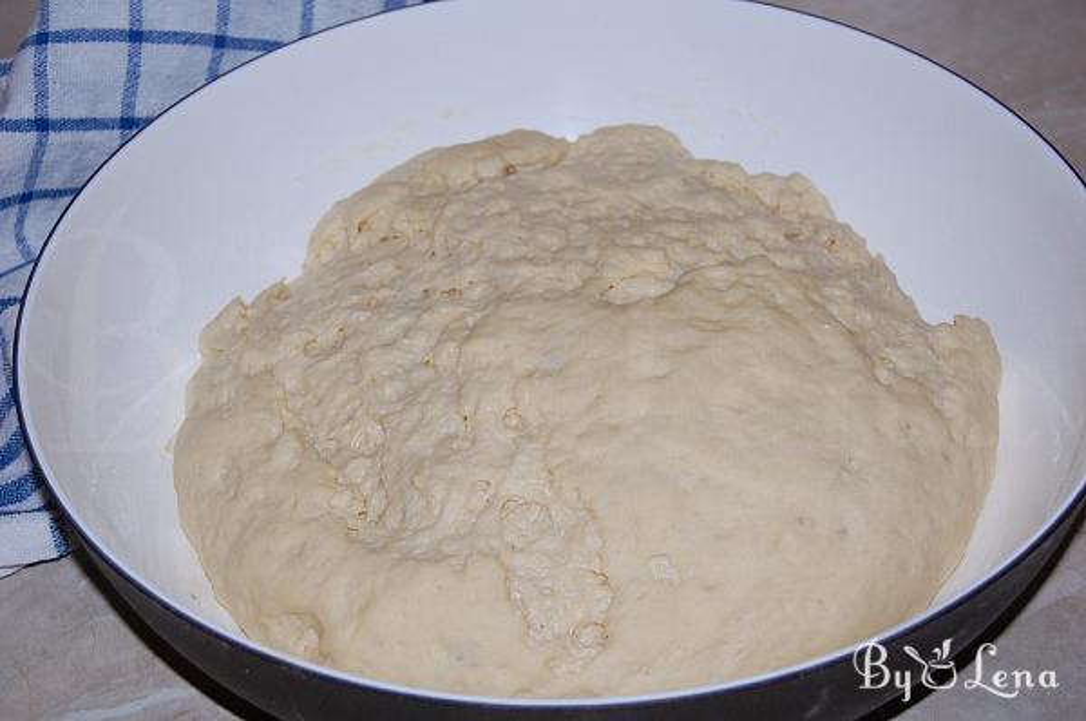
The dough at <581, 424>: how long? 240 millimeters.
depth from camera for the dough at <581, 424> 535 millimeters.
